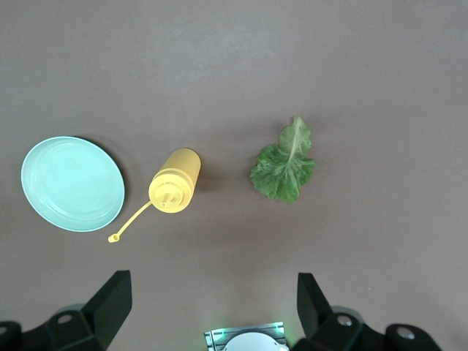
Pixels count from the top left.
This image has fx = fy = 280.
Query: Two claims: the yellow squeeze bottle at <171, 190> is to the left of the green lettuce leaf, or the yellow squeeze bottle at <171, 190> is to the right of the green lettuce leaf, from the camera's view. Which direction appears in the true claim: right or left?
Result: left
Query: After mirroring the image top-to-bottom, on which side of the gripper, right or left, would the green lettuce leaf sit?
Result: right
